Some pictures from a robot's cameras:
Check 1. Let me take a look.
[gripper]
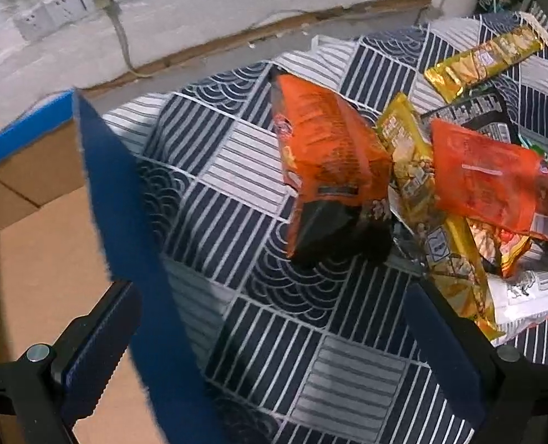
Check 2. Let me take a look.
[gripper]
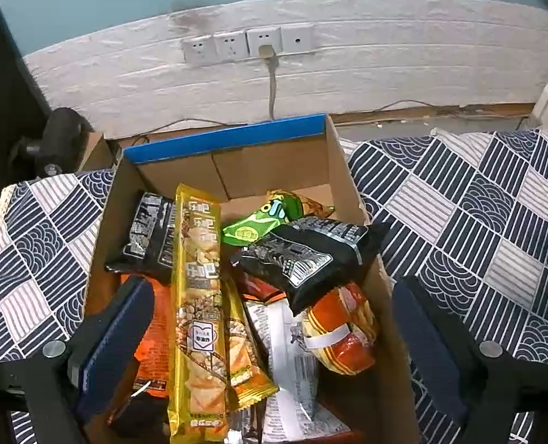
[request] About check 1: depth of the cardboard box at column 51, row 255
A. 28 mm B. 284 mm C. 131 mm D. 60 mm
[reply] B. 284 mm
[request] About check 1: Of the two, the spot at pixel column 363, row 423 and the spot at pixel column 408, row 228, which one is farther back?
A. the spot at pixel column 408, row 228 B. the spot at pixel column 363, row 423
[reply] A. the spot at pixel column 408, row 228
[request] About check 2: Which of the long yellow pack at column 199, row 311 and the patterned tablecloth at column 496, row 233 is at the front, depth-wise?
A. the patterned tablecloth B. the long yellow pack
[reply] B. the long yellow pack
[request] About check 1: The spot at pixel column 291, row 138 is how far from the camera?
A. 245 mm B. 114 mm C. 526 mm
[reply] A. 245 mm
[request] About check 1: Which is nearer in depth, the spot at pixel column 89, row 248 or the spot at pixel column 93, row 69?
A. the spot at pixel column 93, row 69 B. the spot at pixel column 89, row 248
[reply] B. the spot at pixel column 89, row 248
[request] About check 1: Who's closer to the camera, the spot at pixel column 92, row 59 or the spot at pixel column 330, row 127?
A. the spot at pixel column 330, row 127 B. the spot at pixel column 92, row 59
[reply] A. the spot at pixel column 330, row 127
